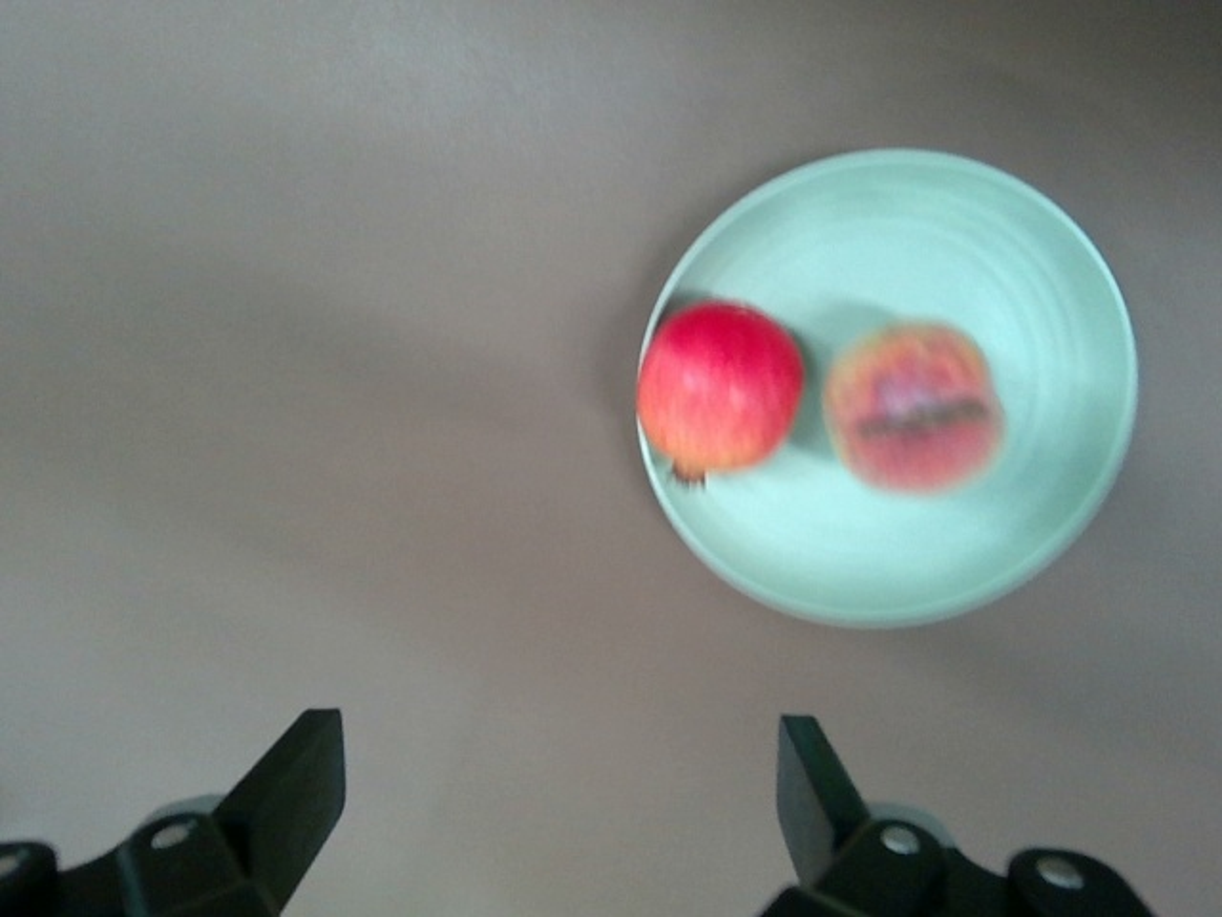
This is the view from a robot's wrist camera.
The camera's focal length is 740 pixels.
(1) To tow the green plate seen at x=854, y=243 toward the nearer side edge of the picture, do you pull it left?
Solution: no
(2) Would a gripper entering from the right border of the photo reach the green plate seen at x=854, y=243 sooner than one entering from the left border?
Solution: yes
